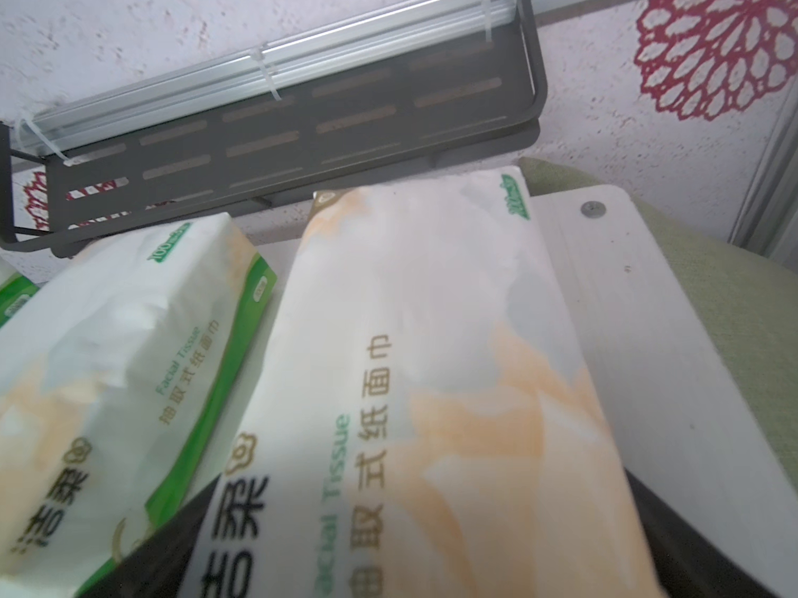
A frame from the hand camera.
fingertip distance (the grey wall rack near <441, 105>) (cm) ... 27.5
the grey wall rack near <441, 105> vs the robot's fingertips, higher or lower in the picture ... higher
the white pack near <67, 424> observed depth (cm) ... 10.7
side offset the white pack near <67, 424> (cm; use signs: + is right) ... -10.9
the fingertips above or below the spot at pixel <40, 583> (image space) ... above
